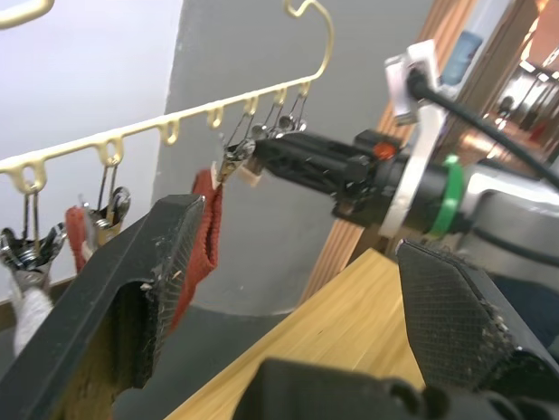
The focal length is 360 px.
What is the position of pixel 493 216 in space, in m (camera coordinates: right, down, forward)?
(0.123, 0.004, 0.204)

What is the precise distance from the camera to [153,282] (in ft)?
0.201

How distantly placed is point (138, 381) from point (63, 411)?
0.023 m

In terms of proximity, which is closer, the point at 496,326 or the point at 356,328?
the point at 496,326

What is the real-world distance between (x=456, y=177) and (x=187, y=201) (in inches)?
7.18

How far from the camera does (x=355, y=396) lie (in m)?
0.040

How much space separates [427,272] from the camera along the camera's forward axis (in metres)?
0.088

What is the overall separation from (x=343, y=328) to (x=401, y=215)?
0.818ft

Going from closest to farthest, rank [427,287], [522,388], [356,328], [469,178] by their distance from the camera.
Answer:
[522,388], [427,287], [469,178], [356,328]

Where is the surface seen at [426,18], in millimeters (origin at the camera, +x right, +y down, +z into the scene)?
(249, -324, 600)

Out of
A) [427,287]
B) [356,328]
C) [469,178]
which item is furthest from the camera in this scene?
[356,328]

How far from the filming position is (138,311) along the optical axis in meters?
0.064

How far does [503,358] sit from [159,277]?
0.202ft

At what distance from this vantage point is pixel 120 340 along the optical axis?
0.063m

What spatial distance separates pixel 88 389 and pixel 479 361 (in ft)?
0.223

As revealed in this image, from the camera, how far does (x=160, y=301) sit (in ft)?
0.209

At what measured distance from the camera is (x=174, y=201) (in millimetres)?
84

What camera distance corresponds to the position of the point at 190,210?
83mm

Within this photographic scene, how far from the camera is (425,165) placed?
214 mm

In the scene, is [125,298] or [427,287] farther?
[427,287]

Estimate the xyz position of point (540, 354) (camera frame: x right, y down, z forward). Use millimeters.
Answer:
(45, 25, 60)

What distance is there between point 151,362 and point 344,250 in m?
0.578
